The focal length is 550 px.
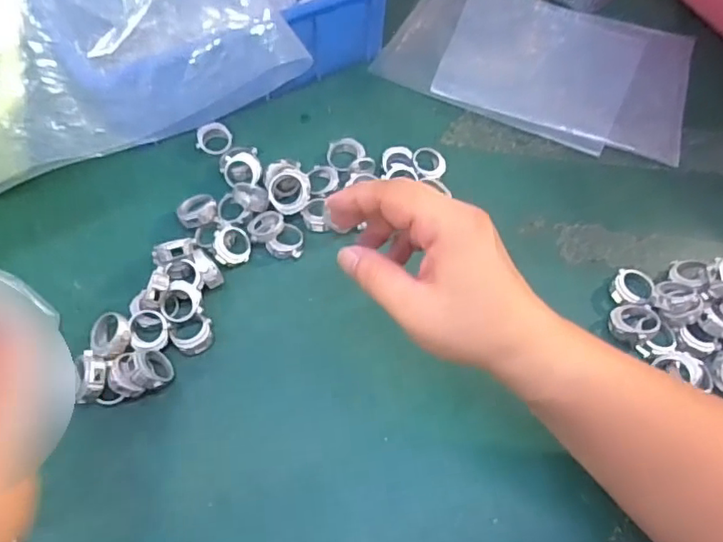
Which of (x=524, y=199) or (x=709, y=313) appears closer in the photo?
(x=709, y=313)

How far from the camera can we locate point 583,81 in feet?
1.529

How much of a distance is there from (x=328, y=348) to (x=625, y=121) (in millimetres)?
303

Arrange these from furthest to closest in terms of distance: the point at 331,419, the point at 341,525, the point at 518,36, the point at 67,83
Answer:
the point at 518,36 > the point at 67,83 > the point at 331,419 > the point at 341,525

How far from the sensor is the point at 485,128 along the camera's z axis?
0.447 m

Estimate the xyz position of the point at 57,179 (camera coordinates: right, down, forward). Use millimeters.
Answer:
(-219, -65, 408)

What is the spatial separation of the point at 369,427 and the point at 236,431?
79 mm

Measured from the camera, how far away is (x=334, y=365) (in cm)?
34.3

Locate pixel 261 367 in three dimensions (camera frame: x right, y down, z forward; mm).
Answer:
(-63, 61, 344)

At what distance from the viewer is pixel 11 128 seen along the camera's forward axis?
337 mm

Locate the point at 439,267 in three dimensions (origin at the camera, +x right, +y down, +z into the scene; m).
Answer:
(0.036, -0.001, 0.255)

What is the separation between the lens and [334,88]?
1.528ft

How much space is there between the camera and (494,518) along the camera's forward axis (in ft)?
0.981

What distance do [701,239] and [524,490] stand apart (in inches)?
9.02

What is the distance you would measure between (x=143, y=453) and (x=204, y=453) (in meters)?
0.035

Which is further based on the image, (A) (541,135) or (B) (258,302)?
(A) (541,135)

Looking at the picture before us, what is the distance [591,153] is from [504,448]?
24.5 cm

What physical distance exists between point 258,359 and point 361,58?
0.269 meters

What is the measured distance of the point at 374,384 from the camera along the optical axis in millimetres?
336

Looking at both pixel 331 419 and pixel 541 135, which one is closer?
pixel 331 419

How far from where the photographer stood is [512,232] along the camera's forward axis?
397mm

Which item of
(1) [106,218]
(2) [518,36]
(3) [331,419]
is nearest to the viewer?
(3) [331,419]

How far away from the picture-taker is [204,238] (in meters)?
0.390
